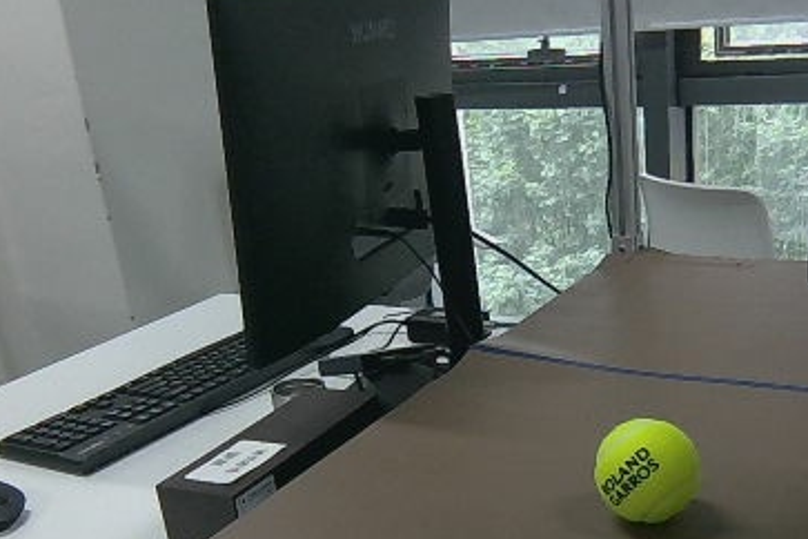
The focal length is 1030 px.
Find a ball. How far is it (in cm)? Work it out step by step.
Location: (644, 468)
Opposite edges: (595, 469), (700, 469)
Apparent size = 700 − 595 = 105 px
Real size ≈ 6.7 cm
Distance from the camera = focal length × real size ÷ apparent size = 1030 × 6.7 ÷ 105 = 65.7 cm
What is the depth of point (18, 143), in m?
2.145
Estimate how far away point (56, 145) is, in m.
2.118
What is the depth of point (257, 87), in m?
0.847
